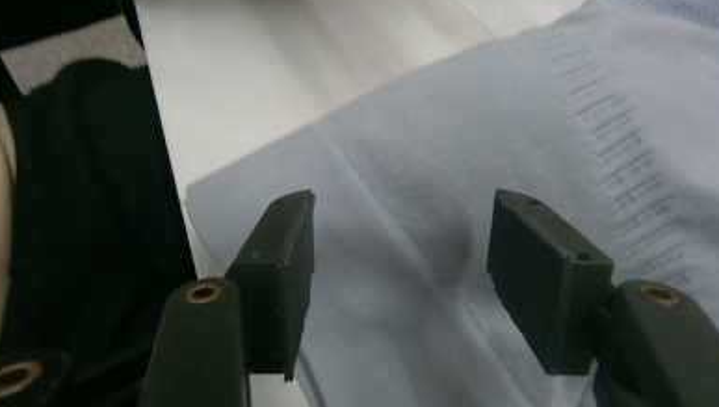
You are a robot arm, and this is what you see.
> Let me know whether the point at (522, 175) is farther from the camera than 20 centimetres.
no
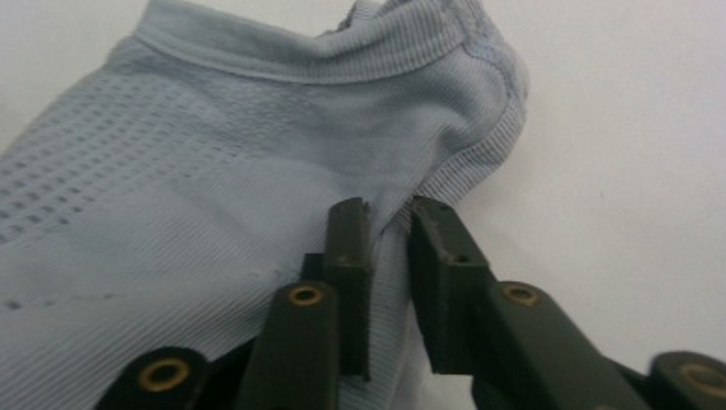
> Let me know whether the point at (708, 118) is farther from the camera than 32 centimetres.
no
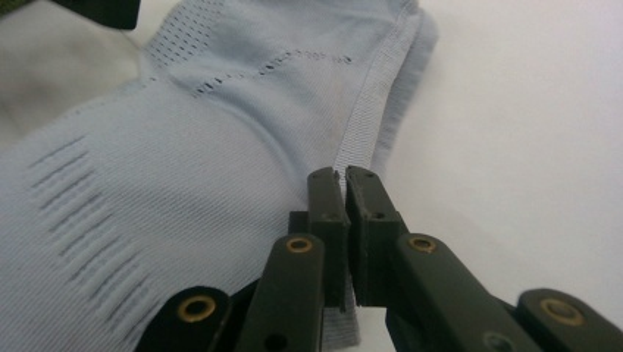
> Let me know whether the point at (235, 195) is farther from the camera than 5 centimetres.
yes
